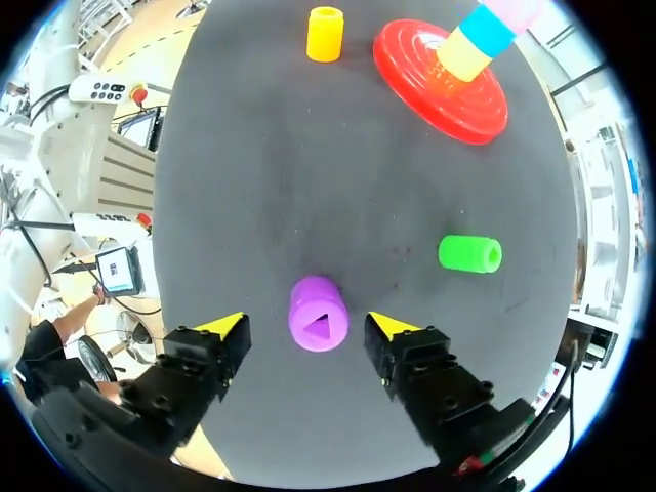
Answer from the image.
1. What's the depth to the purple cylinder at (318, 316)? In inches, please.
4.0 inches
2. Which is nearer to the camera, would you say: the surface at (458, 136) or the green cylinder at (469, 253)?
the green cylinder at (469, 253)
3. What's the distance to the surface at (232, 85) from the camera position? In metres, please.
0.152 metres
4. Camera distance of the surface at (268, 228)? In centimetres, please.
15.7 centimetres
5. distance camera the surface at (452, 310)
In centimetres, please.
16.3 centimetres
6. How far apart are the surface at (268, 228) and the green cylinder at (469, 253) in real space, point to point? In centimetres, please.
14.6 centimetres
